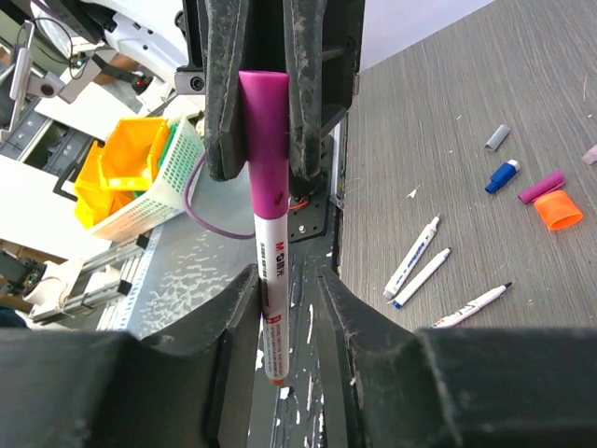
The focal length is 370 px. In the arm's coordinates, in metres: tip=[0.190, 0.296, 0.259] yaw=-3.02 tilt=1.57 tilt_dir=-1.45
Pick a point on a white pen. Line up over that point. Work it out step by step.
White pen: pixel (398, 277)
Going straight down, the gripper lands at: (455, 407)
Offset right in the picture ~ -0.021 m
Offset up in the picture ~ 0.132 m
Picture right, in the arm's axes = (cos(yaw), sin(yaw)) = (cos(-3.02), sin(-3.02)) = (-0.993, -0.121)
Picture up, in the arm's axes = (-sin(yaw), cos(yaw)) = (0.121, -0.993)
Move = offset right * picture right + offset up * picture up = -0.021 * (-0.993, -0.121) + 0.132 * (0.121, -0.993) = (0.037, -0.129) m
Goal = tip + move = (0.190, 0.296) + (0.037, -0.129) = (0.227, 0.167) m
Distance to move = sqrt(0.037**2 + (-0.129)**2) = 0.134 m
Already lined up (within 0.02 m)? 0.134 >= 0.02, so no
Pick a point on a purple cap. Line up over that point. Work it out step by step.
Purple cap: pixel (554, 181)
Going straight down, the gripper lands at: (455, 407)
Offset right in the picture ~ 0.147 m
Offset up in the picture ~ 0.174 m
Picture right, in the arm's axes = (cos(yaw), sin(yaw)) = (cos(-3.02), sin(-3.02)) = (-0.993, -0.121)
Picture up, in the arm's axes = (-sin(yaw), cos(yaw)) = (0.121, -0.993)
Move = offset right * picture right + offset up * picture up = 0.147 * (-0.993, -0.121) + 0.174 * (0.121, -0.993) = (-0.125, -0.191) m
Goal = tip + move = (0.190, 0.296) + (-0.125, -0.191) = (0.065, 0.105) m
Distance to move = sqrt((-0.125)**2 + (-0.191)**2) = 0.228 m
Already lined up (within 0.02 m)? 0.228 >= 0.02, so no
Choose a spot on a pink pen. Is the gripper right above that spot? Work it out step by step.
Pink pen: pixel (264, 89)
Going straight down, the gripper lands at: (455, 407)
Offset right in the picture ~ 0.042 m (as if seen from straight overhead; perspective puts the point's pixel left of the landing spot)
Offset up in the picture ~ -0.003 m
Picture right, in the arm's axes = (cos(yaw), sin(yaw)) = (cos(-3.02), sin(-3.02)) = (-0.993, -0.121)
Picture up, in the arm's axes = (-sin(yaw), cos(yaw)) = (0.121, -0.993)
Move = offset right * picture right + offset up * picture up = 0.042 * (-0.993, -0.121) + (-0.003) * (0.121, -0.993) = (-0.042, -0.002) m
Goal = tip + move = (0.190, 0.296) + (-0.042, -0.002) = (0.148, 0.294) m
Distance to move = sqrt((-0.042)**2 + (-0.002)**2) = 0.042 m
Lined up (within 0.02 m)? 0.042 >= 0.02, so no
